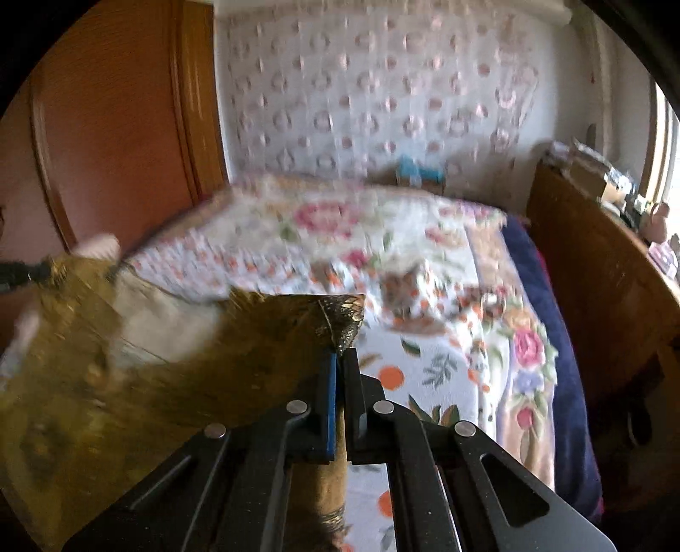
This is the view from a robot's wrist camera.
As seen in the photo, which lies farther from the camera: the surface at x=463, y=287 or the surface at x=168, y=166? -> the surface at x=168, y=166
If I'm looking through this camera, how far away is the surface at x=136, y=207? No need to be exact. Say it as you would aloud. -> seven hundred fifty-six millimetres
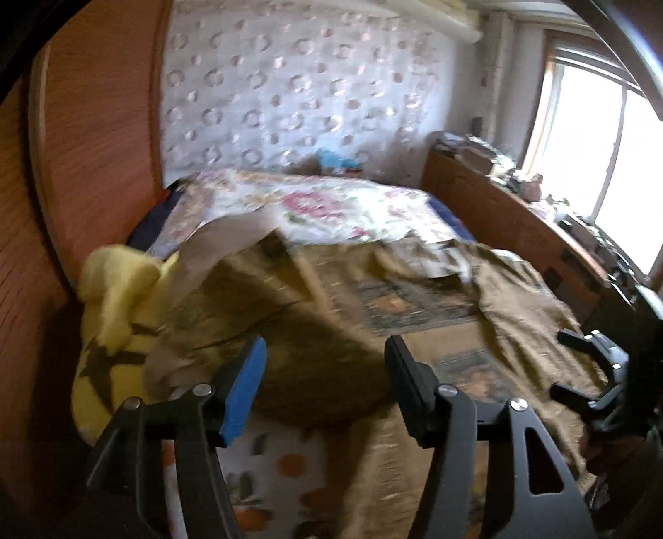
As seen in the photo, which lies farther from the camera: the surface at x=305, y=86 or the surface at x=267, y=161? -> the surface at x=267, y=161
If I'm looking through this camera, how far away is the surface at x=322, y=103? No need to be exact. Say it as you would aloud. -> one thousand five hundred seventy-one millimetres
